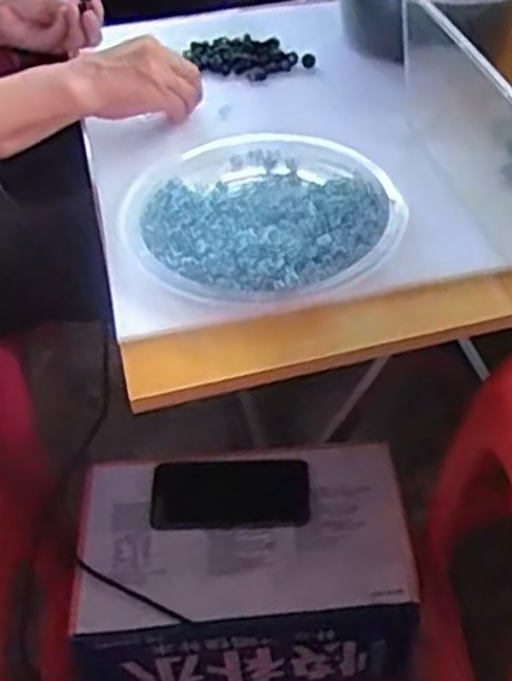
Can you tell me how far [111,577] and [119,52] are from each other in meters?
0.50

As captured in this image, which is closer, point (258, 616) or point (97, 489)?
point (258, 616)

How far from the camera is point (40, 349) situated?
1225mm

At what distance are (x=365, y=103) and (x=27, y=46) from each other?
37.8 cm

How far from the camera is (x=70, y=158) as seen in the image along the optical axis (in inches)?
32.18

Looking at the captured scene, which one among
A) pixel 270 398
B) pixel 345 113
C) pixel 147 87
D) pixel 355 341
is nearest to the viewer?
pixel 355 341

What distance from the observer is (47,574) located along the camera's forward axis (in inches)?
39.11

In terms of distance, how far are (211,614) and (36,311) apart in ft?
1.15

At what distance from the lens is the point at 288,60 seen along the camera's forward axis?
0.90 meters

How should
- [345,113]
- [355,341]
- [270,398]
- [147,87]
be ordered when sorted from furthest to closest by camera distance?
[270,398], [345,113], [147,87], [355,341]

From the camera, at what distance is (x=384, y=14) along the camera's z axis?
34.10 inches

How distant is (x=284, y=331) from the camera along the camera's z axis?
2.171ft

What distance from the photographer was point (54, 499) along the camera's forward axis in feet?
3.20

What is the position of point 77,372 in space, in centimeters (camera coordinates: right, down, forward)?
(-25.3, 4.5, 125.3)

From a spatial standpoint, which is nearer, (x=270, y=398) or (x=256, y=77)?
(x=256, y=77)

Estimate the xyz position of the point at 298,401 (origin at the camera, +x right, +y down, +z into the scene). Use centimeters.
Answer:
(6.0, 8.4, 120.2)

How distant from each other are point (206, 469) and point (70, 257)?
26.1cm

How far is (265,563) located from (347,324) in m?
0.31

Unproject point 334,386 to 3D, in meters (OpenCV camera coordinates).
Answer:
(0.109, 0.064, 1.192)

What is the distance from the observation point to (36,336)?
1211 mm

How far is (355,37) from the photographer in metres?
0.90

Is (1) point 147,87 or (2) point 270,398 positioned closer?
(1) point 147,87

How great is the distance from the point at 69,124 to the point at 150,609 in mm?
453
